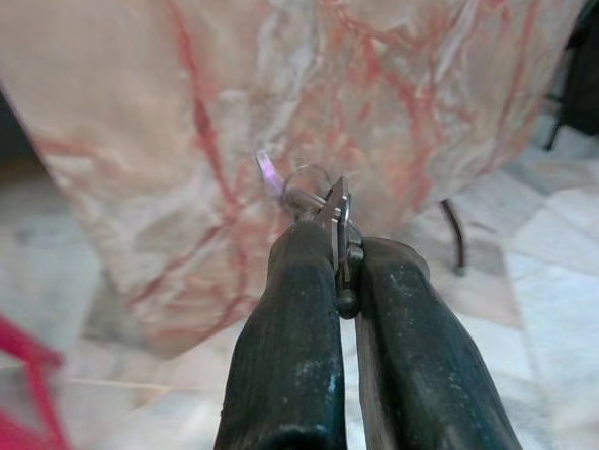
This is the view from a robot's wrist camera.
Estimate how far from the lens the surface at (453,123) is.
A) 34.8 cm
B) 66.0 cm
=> B
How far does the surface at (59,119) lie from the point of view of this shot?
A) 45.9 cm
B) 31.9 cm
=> B
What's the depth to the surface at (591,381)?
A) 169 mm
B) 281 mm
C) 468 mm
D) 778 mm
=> D
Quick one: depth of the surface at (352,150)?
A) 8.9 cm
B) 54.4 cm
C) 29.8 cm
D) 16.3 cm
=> B
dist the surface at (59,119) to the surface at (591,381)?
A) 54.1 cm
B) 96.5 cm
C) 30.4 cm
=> B
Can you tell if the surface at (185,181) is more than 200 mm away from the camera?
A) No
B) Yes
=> B
